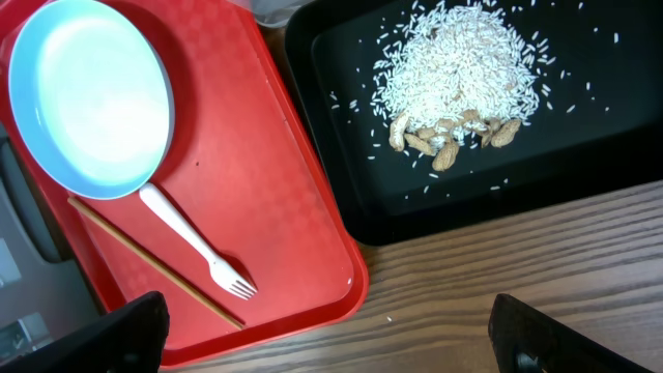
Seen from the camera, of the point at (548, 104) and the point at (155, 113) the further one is the point at (155, 113).
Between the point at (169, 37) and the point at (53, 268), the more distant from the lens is the point at (53, 268).
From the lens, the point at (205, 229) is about 0.338 m away.
